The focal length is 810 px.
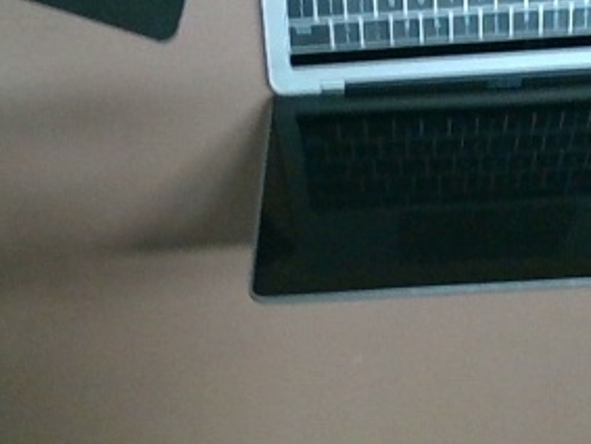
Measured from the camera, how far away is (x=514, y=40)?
1.665ft

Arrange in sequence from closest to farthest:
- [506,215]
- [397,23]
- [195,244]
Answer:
[506,215], [397,23], [195,244]

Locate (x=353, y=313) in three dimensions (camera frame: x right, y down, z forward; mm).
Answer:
(42, 65, 582)

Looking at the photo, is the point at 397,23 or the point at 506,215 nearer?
the point at 506,215

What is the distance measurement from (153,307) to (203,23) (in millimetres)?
206

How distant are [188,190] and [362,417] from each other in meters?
0.215

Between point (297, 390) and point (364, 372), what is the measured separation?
0.169ft

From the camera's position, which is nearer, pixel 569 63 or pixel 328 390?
pixel 569 63

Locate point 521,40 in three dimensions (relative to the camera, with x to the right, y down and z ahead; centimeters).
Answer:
(14.3, -11.6, 50.7)

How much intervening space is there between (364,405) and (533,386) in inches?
4.90

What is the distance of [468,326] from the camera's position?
1.909 feet

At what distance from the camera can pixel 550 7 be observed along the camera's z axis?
499 millimetres

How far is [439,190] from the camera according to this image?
419 mm

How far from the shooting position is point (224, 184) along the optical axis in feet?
1.810

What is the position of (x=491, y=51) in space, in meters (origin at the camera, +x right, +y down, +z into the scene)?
(0.125, -0.109, 0.510)

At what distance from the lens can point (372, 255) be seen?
0.377m

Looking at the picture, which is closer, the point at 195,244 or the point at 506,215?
the point at 506,215

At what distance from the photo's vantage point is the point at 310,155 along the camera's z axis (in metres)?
0.461

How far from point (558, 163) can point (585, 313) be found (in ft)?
0.607

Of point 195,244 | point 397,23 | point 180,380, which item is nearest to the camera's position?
point 397,23

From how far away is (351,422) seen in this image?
24.08 inches

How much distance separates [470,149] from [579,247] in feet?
0.342

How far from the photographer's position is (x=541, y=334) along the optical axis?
582mm
